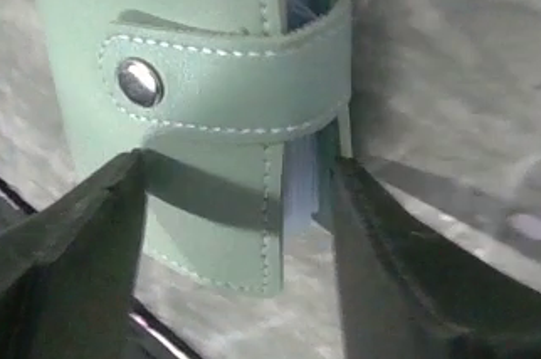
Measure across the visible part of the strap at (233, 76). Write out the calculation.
Actual size ≈ 4.7 cm
Endpoints: (106, 93), (349, 62)
Size in pixels = √((349 − 106)² + (93 − 62)²) = 245 px
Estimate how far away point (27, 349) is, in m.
0.078
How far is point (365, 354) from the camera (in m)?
0.101
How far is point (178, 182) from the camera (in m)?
0.147
